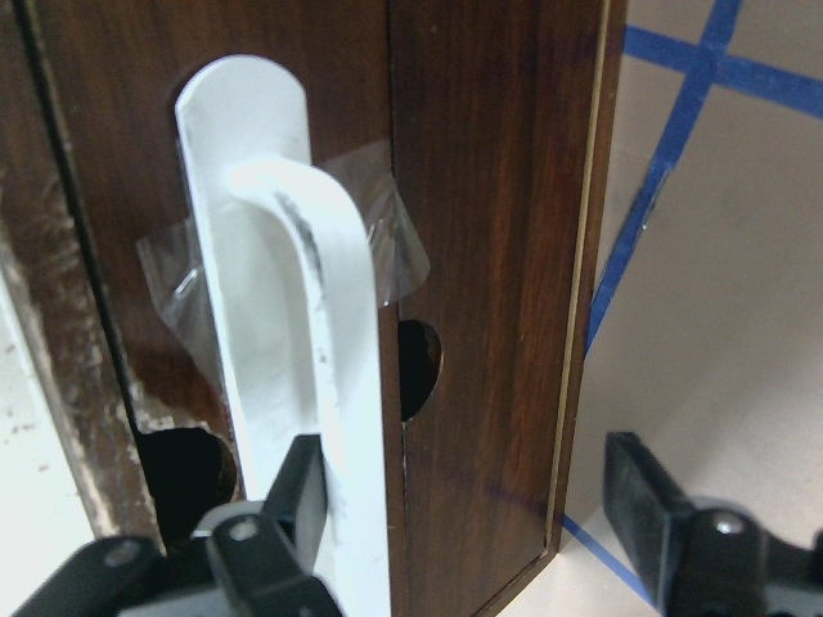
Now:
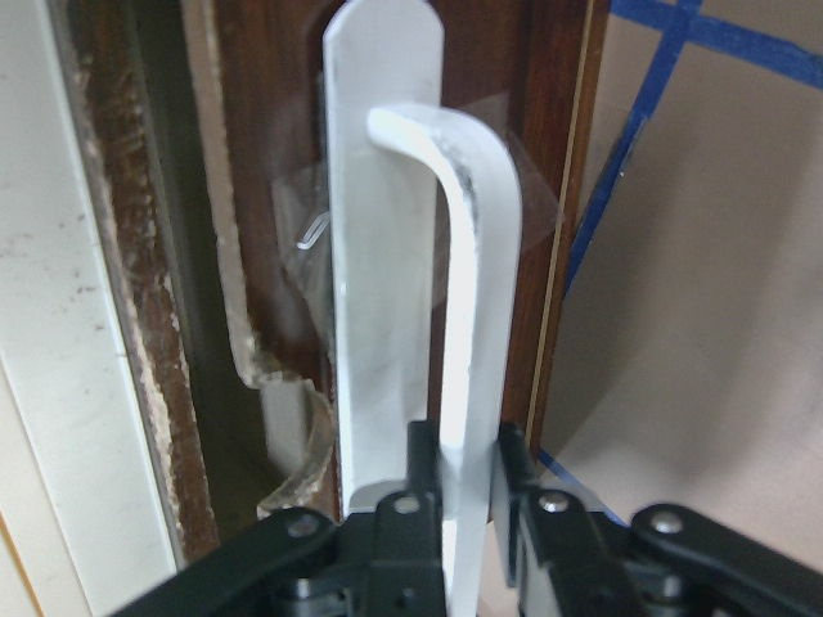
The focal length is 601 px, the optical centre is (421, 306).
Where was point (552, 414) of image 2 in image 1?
[576, 480]
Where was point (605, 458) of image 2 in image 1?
hidden
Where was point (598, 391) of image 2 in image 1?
hidden
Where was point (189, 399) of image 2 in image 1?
[157, 535]
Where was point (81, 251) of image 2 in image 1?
[13, 387]
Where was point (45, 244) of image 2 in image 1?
out of view
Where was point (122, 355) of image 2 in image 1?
[73, 495]
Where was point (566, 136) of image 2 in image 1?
[581, 189]
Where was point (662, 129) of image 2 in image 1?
[689, 179]
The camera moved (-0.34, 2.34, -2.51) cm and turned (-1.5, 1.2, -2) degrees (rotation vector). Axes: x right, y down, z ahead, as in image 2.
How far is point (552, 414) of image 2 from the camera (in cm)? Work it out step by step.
Same point in image 1: (576, 480)
Lens distortion: small
With the camera's turn undone = (576, 480) rotated by (1.5, -1.2, 2) degrees = (556, 467)
Disparity in y = 467 − 414 = 53 px
Pixels from centre = 467 − 306 = 161 px
Depth = (focal length × move down − pixels from centre × move ahead) ÷ disparity = (601 × 2.34 − 161 × (-2.51)) ÷ 53 = (1406.34 − (-404.11)) ÷ 53 = 1810.45 ÷ 53 = 34.2 cm
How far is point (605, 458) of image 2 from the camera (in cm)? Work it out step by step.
Same point in image 1: hidden, so can't triangulate
Depth ≈ 32.4 cm
